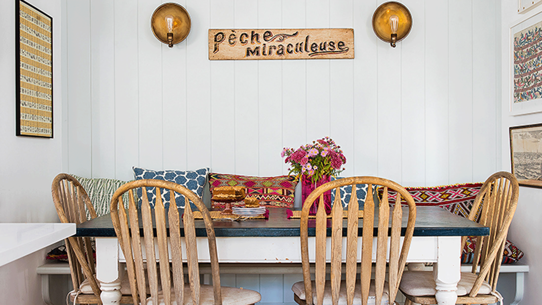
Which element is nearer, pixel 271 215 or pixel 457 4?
pixel 271 215

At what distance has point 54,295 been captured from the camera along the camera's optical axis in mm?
2695

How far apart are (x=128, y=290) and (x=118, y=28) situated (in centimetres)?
209

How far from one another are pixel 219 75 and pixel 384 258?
2009mm

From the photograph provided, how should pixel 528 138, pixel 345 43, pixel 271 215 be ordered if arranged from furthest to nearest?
pixel 345 43, pixel 528 138, pixel 271 215

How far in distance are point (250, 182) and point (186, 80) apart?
914 millimetres

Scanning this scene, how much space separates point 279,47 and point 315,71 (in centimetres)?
32

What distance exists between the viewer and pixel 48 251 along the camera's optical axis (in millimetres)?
2654

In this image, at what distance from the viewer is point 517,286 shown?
254cm

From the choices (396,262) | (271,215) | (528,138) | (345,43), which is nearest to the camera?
(396,262)

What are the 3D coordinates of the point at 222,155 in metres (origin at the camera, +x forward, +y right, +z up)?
(3.12, -0.36, -0.02)

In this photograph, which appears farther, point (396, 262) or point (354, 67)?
point (354, 67)

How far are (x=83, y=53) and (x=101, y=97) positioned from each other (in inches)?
13.5

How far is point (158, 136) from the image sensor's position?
10.2 feet

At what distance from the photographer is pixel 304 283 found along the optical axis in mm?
1633

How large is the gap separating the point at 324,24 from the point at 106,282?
2320 millimetres

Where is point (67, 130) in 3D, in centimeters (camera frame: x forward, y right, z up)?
(300, -146, 16)

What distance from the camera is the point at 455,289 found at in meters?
1.67

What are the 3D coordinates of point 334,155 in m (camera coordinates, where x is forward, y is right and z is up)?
(1.93, 0.29, -0.01)

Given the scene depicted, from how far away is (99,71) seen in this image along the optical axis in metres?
3.10

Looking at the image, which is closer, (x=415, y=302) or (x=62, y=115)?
(x=415, y=302)

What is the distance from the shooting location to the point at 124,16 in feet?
10.2

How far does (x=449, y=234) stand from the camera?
5.32 ft
